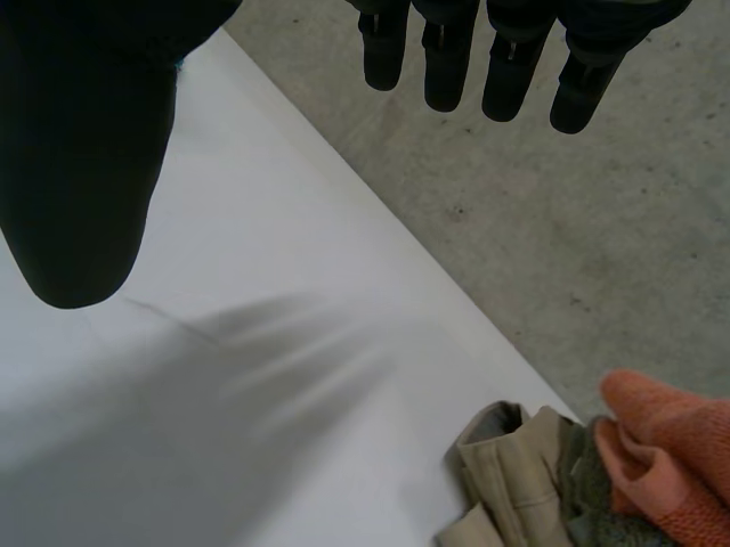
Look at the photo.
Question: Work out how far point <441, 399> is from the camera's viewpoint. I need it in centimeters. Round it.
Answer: about 37 cm

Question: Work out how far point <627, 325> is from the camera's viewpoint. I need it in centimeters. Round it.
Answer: about 59 cm

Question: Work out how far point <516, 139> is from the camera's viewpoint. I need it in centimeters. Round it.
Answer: about 62 cm

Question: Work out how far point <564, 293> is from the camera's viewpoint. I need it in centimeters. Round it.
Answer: about 62 cm

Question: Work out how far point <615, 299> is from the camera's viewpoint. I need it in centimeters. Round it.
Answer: about 59 cm

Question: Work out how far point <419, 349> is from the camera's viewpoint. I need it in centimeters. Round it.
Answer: about 40 cm

